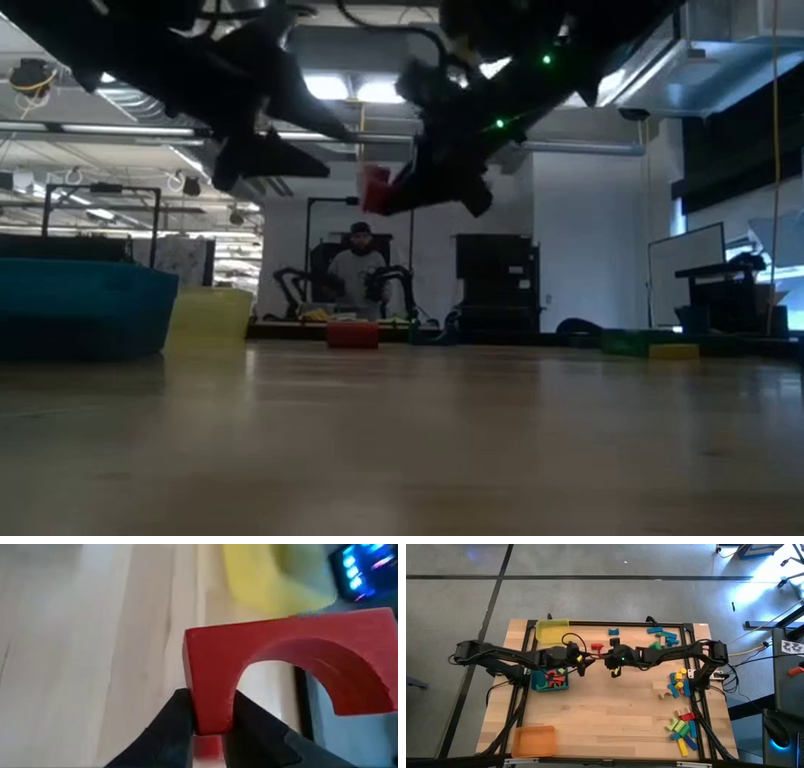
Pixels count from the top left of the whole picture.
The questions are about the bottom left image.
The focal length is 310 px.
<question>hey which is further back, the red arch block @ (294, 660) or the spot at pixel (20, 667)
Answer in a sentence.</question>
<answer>Of the red arch block @ (294, 660) and the spot at pixel (20, 667), the more remote from the camera is the spot at pixel (20, 667).</answer>
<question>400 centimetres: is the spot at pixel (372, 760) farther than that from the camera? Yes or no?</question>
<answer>no</answer>
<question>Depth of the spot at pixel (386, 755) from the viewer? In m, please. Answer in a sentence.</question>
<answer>The camera sees the spot at pixel (386, 755) at a depth of 2.530 metres.</answer>
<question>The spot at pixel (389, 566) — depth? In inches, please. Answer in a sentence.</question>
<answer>The distance from the camera to the spot at pixel (389, 566) is 115.0 inches.</answer>
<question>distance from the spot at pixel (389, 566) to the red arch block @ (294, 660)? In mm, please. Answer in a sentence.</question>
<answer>As the crow flies, the spot at pixel (389, 566) to the red arch block @ (294, 660) is 3350 millimetres.</answer>
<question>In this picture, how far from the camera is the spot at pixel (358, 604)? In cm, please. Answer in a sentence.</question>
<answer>From where the picture was taken, the spot at pixel (358, 604) is about 310.7 centimetres away.</answer>
